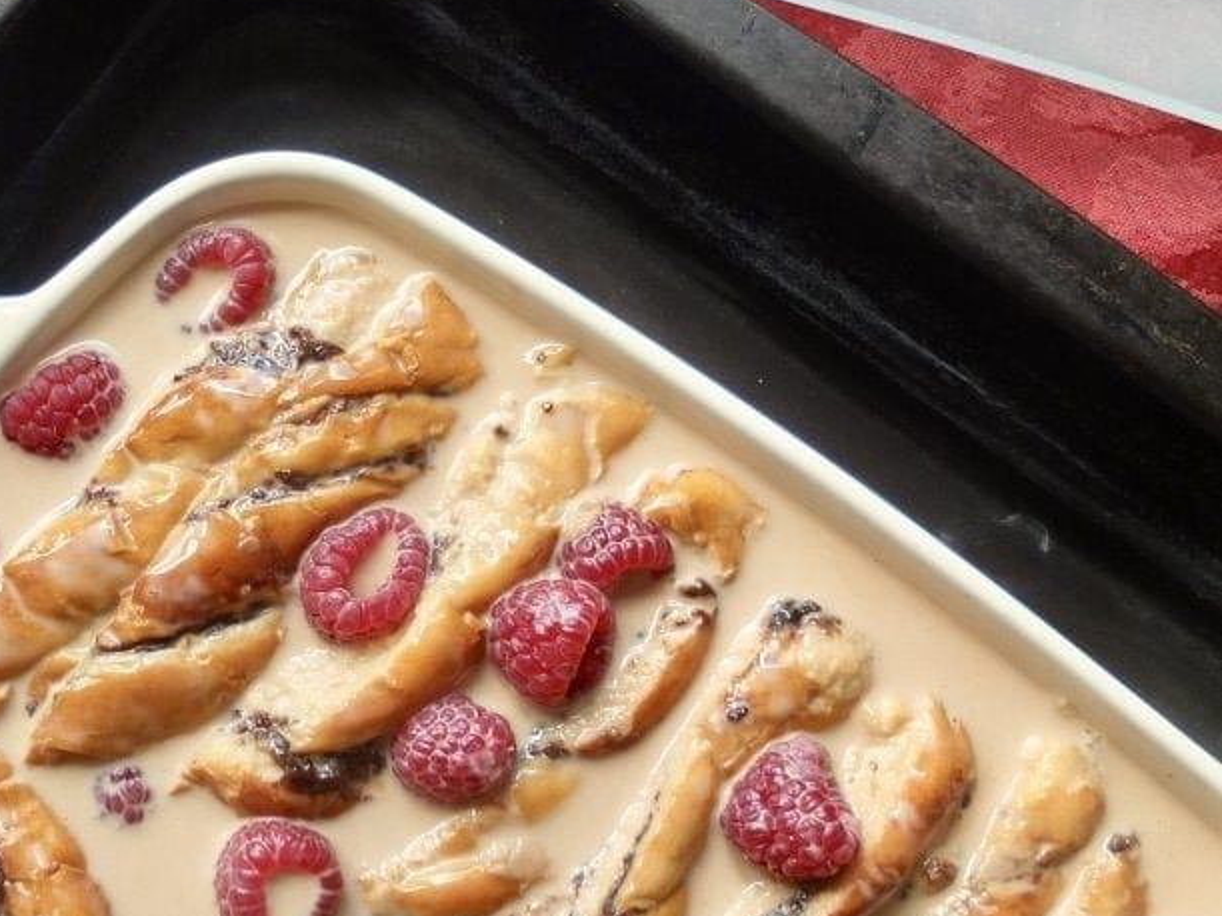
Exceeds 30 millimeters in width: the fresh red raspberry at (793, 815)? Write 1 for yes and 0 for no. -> 0
